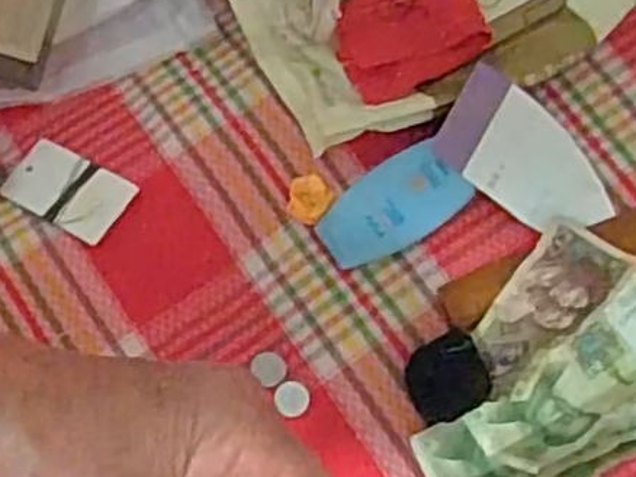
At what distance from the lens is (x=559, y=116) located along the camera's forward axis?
1.736ft

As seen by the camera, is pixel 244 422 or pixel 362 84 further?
pixel 362 84

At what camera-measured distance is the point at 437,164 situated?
508mm

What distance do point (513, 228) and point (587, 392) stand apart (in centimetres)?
9.2

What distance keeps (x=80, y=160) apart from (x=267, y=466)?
305 mm

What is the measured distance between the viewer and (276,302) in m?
0.500

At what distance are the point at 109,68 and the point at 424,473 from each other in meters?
0.287

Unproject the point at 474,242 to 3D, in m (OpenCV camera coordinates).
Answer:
(0.082, 0.002, 0.508)

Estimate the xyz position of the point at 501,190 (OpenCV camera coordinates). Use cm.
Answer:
(9.7, -2.5, 51.1)

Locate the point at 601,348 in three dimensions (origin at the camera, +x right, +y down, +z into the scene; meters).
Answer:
(0.144, 0.056, 0.493)

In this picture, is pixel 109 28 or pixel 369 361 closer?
pixel 369 361

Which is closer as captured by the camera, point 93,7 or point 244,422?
point 244,422

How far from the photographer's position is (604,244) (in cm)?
50.3

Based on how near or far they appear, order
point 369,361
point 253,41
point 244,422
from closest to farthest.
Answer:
point 244,422 → point 369,361 → point 253,41

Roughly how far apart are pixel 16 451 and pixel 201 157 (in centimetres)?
31.0

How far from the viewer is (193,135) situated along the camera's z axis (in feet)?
1.734

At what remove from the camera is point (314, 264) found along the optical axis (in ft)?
1.648

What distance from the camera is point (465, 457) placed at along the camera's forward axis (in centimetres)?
47.1

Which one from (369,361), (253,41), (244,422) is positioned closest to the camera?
(244,422)

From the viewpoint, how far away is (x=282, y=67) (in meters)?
0.531

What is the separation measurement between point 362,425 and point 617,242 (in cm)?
16.7

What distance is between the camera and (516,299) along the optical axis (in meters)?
0.495

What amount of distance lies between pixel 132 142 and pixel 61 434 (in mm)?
314
